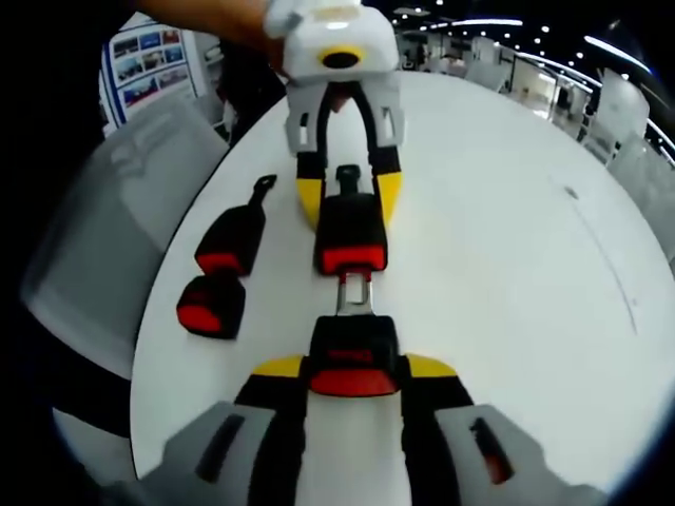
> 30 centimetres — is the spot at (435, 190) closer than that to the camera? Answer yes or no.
Yes
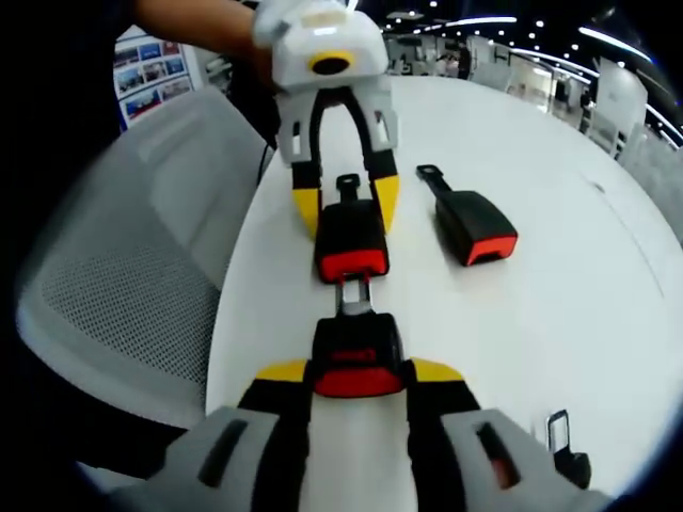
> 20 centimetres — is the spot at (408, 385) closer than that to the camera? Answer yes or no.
Yes
